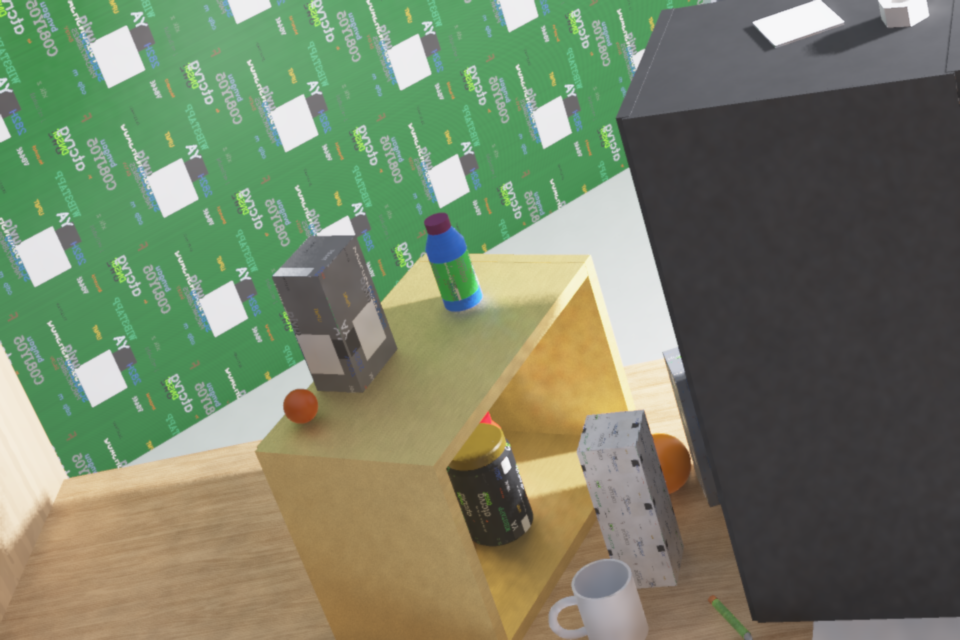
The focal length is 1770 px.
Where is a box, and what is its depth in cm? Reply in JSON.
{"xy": [335, 313], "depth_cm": 197.0}
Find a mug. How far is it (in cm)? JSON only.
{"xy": [603, 604], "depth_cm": 192.1}
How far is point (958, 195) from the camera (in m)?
1.582
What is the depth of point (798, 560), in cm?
187.0
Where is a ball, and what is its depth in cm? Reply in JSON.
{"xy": [300, 406], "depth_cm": 197.6}
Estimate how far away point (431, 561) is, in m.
1.949
